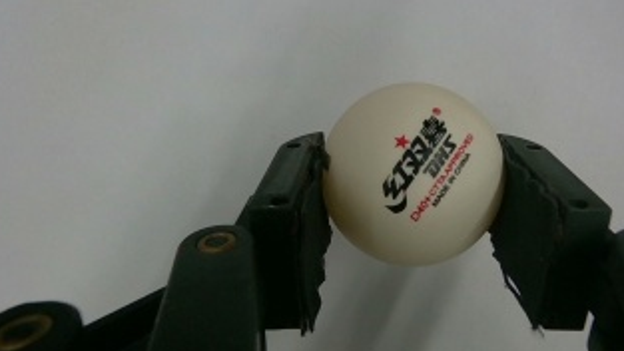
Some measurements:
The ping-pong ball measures 3.2 cm across.
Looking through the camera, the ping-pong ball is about 7.2 cm away.
